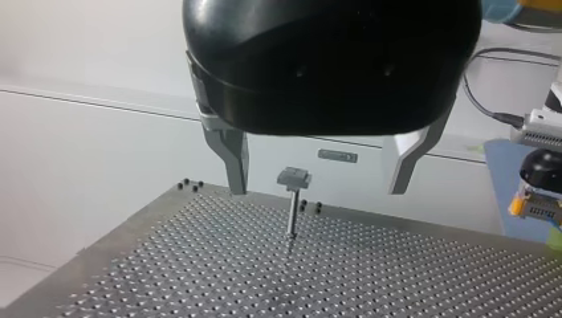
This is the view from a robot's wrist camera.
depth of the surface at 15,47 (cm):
158
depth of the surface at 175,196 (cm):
74
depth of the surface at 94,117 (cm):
133
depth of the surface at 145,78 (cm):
152
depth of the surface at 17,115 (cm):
139
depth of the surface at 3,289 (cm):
147
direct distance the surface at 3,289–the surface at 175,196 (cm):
117
